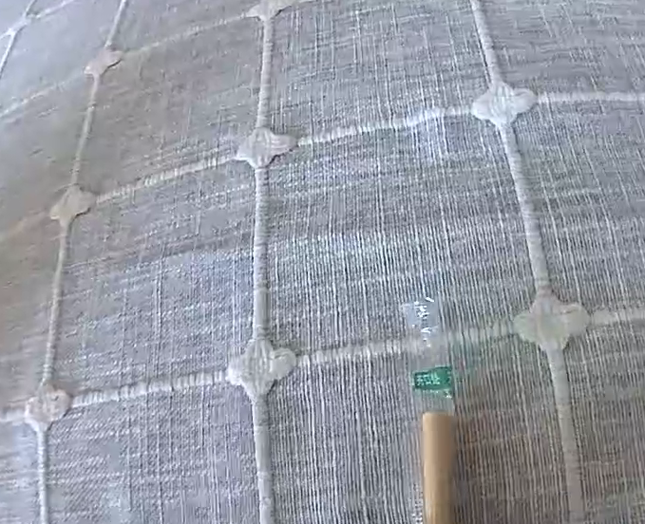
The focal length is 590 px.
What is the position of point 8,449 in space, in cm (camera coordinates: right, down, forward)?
(-10.1, 5.1, 15.8)

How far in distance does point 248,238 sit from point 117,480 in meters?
0.074

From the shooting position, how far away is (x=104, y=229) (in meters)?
0.182

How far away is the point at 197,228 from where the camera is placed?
0.170 meters

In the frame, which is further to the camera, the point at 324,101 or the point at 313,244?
the point at 324,101

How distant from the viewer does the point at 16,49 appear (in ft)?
0.843

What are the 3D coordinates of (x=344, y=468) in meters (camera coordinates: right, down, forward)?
(0.004, 0.047, 0.127)

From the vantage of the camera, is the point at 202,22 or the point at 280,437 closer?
the point at 280,437

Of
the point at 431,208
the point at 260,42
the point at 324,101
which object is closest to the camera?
the point at 431,208

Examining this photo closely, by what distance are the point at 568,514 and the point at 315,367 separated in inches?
2.69

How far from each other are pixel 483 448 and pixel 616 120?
0.330 ft

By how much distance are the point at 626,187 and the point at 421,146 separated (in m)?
0.057

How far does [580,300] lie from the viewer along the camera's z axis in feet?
0.423

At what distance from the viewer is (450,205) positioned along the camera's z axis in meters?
0.150

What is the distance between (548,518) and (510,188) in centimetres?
8.4

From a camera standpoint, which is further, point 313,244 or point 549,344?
point 313,244

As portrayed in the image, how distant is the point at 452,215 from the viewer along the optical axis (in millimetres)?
148

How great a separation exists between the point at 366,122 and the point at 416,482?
0.103 meters

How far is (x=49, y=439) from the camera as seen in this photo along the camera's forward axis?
0.505ft

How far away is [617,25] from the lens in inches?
6.53

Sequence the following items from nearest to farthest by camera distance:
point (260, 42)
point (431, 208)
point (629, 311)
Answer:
point (629, 311)
point (431, 208)
point (260, 42)

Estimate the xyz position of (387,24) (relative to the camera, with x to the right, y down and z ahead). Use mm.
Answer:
(18, -82, 188)

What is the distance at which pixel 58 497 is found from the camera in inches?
5.73
